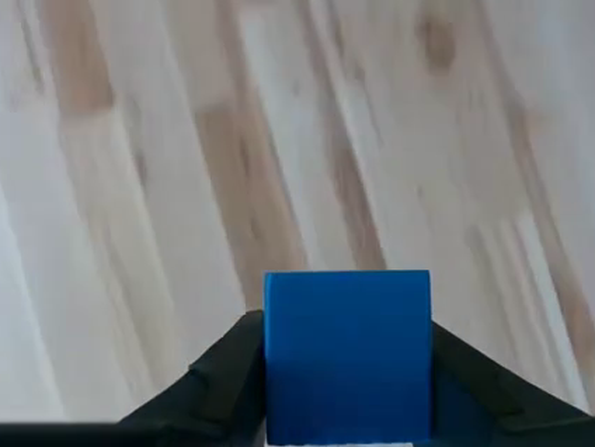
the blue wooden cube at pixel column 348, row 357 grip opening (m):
0.03
